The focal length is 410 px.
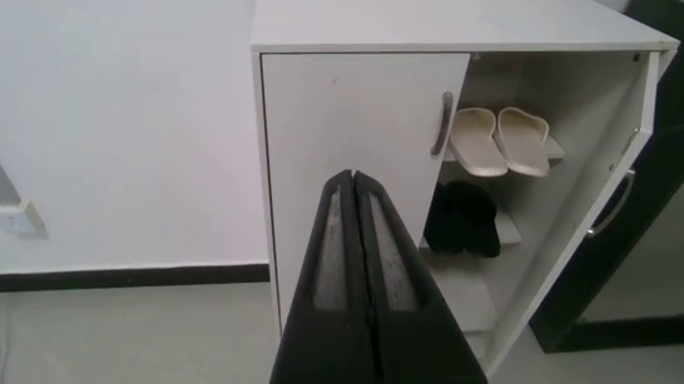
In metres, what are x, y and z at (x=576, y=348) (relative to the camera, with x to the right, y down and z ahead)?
(0.537, 0.359, 0.952)

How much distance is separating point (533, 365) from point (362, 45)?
85.0cm

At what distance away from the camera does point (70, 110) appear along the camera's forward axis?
668mm

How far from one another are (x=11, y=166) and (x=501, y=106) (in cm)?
89.9

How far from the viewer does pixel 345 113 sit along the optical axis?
1.493 feet

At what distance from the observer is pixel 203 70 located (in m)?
0.654

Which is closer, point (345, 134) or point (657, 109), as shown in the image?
point (345, 134)

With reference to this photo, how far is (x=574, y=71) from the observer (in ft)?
1.992

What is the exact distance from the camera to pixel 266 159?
1.537 ft

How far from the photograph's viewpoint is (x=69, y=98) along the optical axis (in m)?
0.654

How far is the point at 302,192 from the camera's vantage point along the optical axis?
517 mm

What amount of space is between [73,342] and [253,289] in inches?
16.16

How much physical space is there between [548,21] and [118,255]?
3.034 ft

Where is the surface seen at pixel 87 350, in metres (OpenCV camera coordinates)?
(-0.558, 0.349, 0.853)

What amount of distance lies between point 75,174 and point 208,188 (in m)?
0.247

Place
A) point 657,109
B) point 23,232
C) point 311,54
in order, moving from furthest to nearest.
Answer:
point 23,232 → point 657,109 → point 311,54

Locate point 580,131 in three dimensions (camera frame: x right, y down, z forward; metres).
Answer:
(0.335, -0.084, 0.596)

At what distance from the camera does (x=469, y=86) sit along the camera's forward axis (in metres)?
0.744

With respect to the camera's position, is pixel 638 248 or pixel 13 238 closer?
pixel 638 248

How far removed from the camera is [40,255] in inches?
34.57

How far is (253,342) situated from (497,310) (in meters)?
0.527

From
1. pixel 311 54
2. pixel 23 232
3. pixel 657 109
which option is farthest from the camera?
pixel 23 232

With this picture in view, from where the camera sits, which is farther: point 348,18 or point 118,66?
point 118,66
